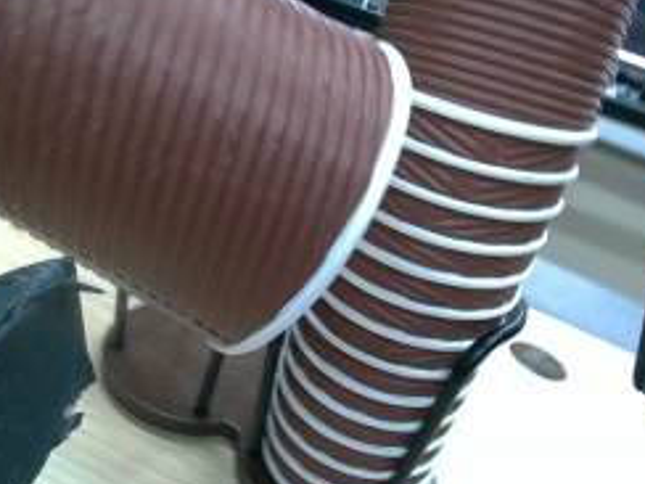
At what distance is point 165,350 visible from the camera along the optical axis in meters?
0.328

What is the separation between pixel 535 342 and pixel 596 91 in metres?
0.338

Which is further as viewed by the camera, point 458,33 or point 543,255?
point 543,255

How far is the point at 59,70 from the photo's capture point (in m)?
0.082

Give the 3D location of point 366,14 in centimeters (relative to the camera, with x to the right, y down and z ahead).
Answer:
(8.8, -46.0, 116.5)

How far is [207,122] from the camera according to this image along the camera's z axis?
89 millimetres

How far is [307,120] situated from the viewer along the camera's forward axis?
0.307 feet

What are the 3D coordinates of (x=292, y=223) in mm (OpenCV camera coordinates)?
(-5, -3, 96)

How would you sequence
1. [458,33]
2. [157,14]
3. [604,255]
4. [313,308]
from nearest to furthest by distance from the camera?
[157,14], [458,33], [313,308], [604,255]

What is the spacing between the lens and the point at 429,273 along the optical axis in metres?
0.199

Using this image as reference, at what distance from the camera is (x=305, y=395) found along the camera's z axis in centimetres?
24.2

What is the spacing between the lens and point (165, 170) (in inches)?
3.54

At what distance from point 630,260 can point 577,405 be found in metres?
1.222

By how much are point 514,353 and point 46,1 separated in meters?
0.446

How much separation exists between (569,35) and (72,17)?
143 millimetres

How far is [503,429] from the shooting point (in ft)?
1.231

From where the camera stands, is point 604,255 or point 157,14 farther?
point 604,255

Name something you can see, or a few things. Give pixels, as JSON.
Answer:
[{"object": "black wire holder", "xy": [455, 387]}]
